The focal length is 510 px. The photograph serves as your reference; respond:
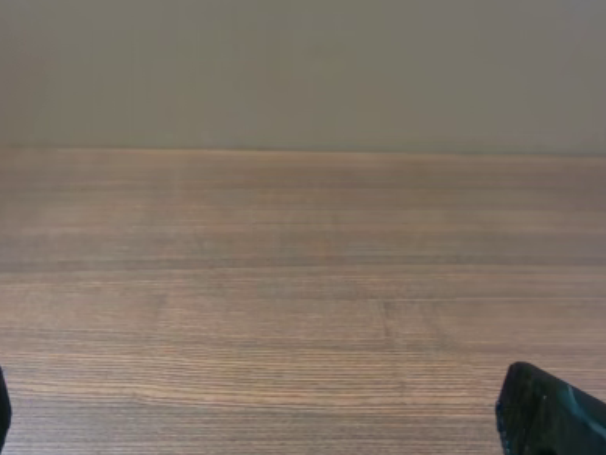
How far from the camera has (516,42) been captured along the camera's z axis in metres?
0.58

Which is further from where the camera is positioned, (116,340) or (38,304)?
(38,304)

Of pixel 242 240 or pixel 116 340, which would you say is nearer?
pixel 116 340

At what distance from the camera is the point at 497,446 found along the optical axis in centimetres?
29.0

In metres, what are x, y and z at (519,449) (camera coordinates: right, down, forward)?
(0.038, 0.040, 0.094)

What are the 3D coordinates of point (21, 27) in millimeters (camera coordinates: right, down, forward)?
(-324, -230, 544)

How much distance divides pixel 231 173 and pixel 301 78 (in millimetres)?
139

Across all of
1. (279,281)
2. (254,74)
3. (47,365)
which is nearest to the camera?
(47,365)

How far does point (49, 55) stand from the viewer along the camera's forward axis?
56.2cm

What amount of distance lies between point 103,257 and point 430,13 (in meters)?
0.43

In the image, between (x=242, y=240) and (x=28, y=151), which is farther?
(x=28, y=151)

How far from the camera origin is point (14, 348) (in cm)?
32.9

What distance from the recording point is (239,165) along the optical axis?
23.21 inches

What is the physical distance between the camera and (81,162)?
58.4cm

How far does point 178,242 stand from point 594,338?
33.0cm

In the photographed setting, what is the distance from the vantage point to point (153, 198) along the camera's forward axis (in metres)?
0.52

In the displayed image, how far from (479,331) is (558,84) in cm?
37.7

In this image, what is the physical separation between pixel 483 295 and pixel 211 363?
0.22 meters

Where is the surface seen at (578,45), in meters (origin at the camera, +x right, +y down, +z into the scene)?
(0.306, -0.203, 0.583)

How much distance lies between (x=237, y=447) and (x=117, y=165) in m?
0.40

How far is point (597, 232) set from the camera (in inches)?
19.45

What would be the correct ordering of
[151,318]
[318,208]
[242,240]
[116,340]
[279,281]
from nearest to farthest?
1. [116,340]
2. [151,318]
3. [279,281]
4. [242,240]
5. [318,208]

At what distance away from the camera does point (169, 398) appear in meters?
0.30
